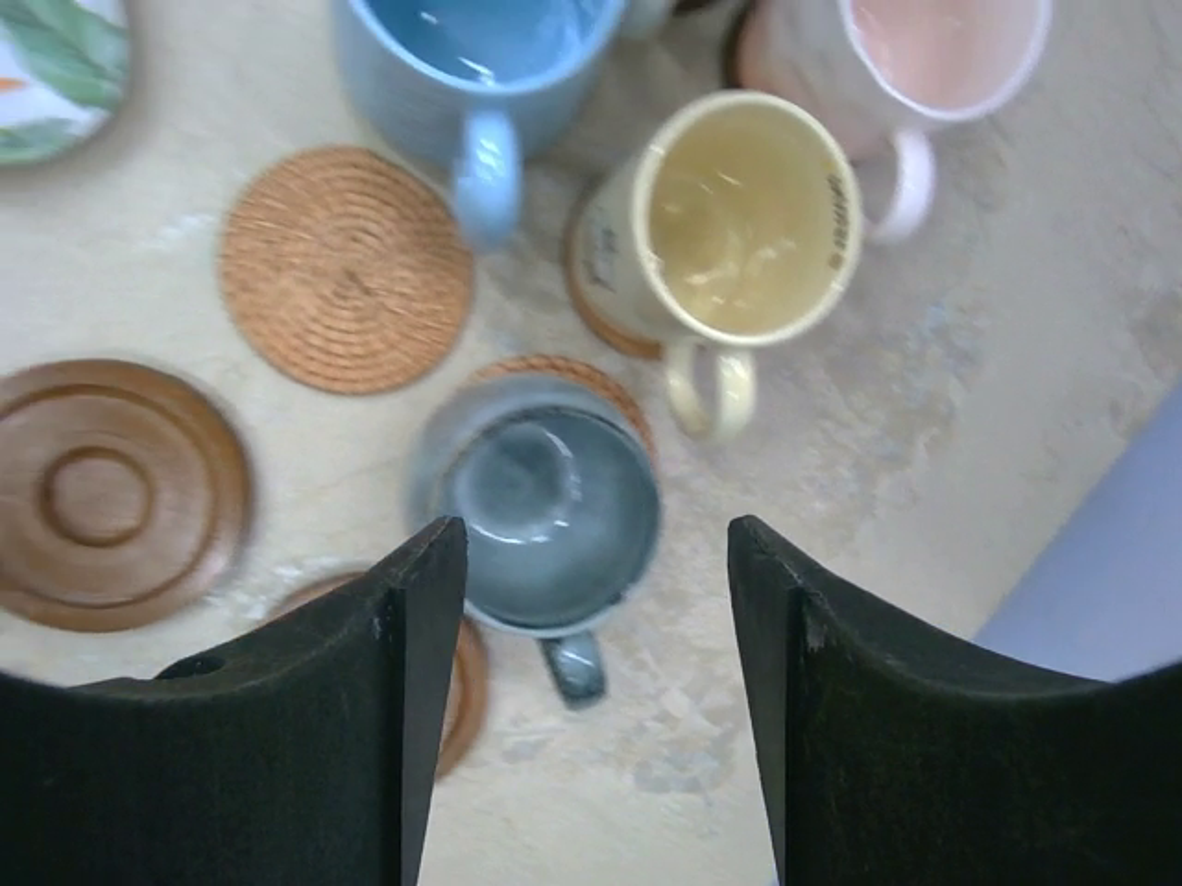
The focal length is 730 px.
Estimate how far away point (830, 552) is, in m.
0.383
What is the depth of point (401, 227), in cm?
30.0
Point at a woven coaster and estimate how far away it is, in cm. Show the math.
Location: (346, 263)
Edges: (254, 180), (437, 363)
Size in the image = sqrt((437 - 254)^2 + (363 - 180)^2) = 259 px
Real size ≈ 10.1 cm
Depth = focal length * real size / size in the image = 730 * 10.1 / 259 = 28.5 cm
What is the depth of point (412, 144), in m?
0.275
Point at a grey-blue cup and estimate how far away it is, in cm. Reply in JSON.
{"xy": [527, 456], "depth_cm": 31.8}
